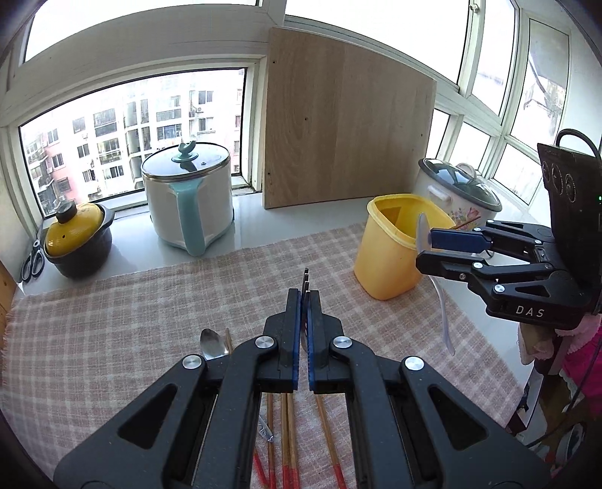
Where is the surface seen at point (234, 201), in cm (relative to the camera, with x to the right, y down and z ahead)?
(-16.3, -8.8, 53.5)

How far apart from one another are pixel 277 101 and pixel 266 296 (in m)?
0.368

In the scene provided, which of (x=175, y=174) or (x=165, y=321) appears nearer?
(x=165, y=321)

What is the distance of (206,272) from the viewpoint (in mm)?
357

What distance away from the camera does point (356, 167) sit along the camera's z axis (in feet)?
1.886

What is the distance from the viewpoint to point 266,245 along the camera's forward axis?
428 mm

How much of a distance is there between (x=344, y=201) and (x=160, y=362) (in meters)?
0.544

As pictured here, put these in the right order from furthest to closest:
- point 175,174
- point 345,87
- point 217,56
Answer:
point 345,87
point 217,56
point 175,174

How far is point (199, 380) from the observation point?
2.28 inches

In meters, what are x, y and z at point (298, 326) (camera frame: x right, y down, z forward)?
(-0.001, 0.036, 0.091)

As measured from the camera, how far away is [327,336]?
0.280 ft

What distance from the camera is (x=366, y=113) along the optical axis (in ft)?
1.644

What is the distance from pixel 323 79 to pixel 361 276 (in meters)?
0.411

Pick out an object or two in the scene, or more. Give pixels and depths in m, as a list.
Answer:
- counter (319, 219): 0.525 m

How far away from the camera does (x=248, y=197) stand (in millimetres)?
557

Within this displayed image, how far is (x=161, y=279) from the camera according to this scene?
1.079 feet

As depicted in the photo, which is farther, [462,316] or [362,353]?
[462,316]

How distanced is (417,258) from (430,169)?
18.11 inches
